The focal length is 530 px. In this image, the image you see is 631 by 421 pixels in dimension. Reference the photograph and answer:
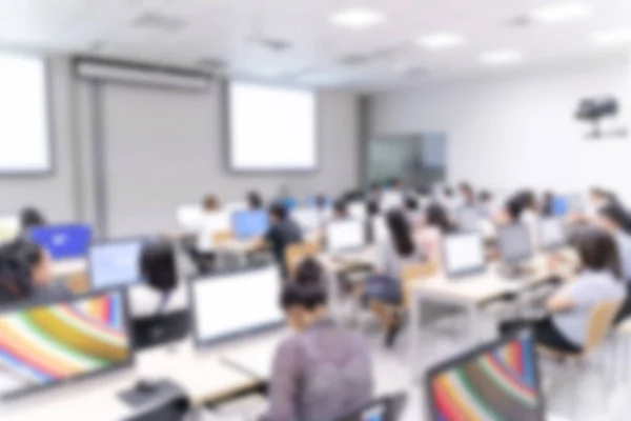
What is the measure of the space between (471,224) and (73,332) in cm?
558

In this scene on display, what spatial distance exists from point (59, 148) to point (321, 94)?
552 cm

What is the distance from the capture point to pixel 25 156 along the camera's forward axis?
7.50 m

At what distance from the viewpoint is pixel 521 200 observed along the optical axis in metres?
6.24

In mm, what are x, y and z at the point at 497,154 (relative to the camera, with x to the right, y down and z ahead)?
(3502, -1080, 10102)

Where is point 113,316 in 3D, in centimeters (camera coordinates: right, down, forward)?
(-86, 45, 224)

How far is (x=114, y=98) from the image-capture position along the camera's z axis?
828 cm

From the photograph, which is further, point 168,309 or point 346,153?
point 346,153

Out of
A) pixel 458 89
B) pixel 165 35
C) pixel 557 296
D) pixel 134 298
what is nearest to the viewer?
pixel 134 298

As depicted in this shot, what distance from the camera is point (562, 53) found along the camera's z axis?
26.5 feet

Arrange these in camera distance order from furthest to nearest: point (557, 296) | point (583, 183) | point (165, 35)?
point (583, 183)
point (165, 35)
point (557, 296)

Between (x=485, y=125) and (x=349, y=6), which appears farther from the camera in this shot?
(x=485, y=125)

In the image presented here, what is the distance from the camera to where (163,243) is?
9.26ft

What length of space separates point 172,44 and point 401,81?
4.99m

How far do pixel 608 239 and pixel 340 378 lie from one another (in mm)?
2277

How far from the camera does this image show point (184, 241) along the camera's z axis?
8.04m

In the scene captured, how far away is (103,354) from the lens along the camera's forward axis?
87.7 inches

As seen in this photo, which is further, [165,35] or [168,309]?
[165,35]

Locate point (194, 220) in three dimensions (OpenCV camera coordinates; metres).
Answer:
(-1.78, 0.15, 7.71)

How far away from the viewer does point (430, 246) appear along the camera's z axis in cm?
474

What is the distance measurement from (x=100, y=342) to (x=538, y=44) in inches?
284

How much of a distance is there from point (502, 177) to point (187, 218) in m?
5.94

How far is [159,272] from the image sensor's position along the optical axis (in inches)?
108
